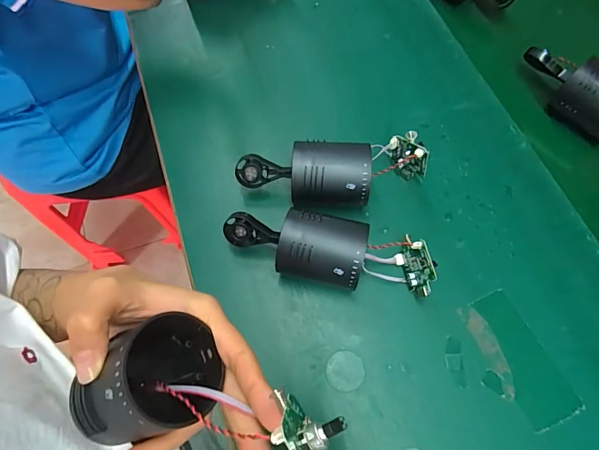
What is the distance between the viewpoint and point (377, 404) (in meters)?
0.288

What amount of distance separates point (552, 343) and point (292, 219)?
0.760ft

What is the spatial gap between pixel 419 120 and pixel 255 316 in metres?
0.253

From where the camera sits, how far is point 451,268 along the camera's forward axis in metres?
0.328

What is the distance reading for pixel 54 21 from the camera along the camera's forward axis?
43.0 centimetres

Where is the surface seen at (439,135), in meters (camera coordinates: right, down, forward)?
(0.141, -0.090, 0.383)

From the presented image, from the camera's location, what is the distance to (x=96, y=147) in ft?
1.770

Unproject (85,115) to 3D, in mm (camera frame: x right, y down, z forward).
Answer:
(-293, -150, 518)

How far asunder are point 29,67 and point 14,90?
3.6cm

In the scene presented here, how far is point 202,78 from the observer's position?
17.32 inches

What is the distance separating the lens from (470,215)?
1.143 feet

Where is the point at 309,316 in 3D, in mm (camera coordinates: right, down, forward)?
(9, 76, 315)

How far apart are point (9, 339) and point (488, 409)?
1.148 feet

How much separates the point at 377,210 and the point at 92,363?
0.253 m

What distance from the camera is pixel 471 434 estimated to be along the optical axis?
0.280 meters

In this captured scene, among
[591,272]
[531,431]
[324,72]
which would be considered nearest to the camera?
[531,431]

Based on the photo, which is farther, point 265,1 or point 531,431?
point 265,1

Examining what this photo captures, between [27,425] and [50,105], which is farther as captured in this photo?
[50,105]

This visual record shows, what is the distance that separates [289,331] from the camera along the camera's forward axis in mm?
310

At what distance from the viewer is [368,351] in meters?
0.303

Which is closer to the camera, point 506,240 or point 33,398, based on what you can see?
point 33,398

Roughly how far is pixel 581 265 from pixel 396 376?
0.632 feet

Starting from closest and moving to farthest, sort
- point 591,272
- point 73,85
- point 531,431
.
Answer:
point 531,431, point 591,272, point 73,85
